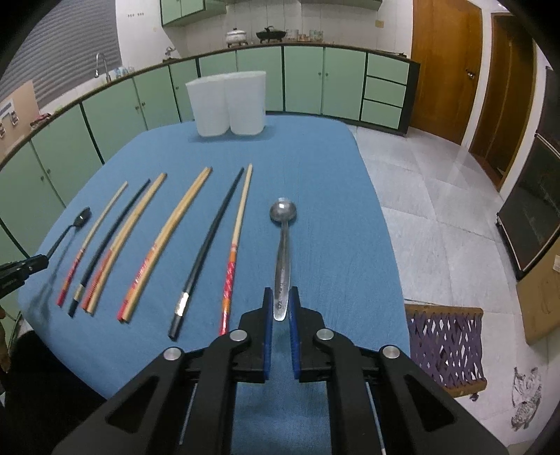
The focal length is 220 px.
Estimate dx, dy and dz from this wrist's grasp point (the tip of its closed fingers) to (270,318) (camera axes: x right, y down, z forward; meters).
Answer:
(-0.006, 0.000, -0.034)

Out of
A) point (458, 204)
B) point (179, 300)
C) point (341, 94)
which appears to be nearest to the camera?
point (179, 300)

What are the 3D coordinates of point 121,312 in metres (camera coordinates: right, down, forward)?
(-0.148, 0.069, 0.152)

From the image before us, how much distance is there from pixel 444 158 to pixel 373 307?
2070 mm

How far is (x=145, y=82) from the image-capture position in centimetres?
115.9

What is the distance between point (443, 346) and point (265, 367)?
501 mm

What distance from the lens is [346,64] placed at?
4.367 feet

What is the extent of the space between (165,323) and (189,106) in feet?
7.761

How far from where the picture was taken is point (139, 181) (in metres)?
0.306

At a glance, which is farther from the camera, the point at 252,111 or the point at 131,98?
the point at 131,98

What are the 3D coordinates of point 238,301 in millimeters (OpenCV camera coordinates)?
(-35, 52, 170)

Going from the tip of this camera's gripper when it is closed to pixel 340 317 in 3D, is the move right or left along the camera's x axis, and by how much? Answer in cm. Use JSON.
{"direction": "right", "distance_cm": 4.7}

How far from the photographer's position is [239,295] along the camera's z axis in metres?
0.174

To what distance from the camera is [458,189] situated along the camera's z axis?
44.48 inches

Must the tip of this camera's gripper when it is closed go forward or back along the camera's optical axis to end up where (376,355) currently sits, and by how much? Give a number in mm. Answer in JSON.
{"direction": "back", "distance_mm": 60}

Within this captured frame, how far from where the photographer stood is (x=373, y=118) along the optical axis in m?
1.645

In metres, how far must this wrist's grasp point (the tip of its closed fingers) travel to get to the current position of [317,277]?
0.063

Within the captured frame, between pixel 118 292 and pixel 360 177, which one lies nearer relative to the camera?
pixel 118 292

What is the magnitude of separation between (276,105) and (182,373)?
2.261m

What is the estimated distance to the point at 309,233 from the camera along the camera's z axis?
21.7 centimetres

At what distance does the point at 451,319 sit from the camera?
1.224ft

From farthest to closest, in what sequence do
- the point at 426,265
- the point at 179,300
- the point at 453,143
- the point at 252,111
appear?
the point at 453,143 > the point at 426,265 > the point at 252,111 > the point at 179,300

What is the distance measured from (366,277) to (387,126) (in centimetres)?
205.6

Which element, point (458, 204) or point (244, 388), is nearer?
point (244, 388)

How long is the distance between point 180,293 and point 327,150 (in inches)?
12.14

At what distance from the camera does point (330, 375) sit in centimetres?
6.4

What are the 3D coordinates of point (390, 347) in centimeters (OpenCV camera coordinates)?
(4.2, 4.2, 6.7)
